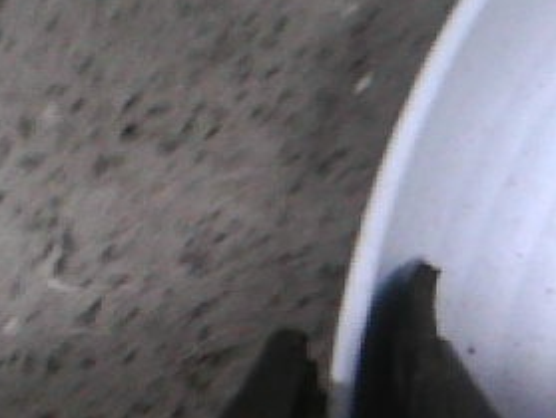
| the surface at (411,104) camera depth | 13.1 centimeters |
| the surface at (66,259) ↔ the surface at (357,413) distance | 5.2 centimeters |
| camera range to the surface at (66,259) | 14.7 centimeters |
| range the surface at (148,138) to the surface at (156,265) | 1.9 centimeters |
| deeper object, the surface at (156,265) vs the surface at (357,413) | The surface at (156,265) |
| viewer distance to the surface at (274,44) | 15.0 centimeters |
| the surface at (148,138) camera range | 14.8 centimeters |
| estimated depth of the surface at (509,190) | 14.8 centimeters |
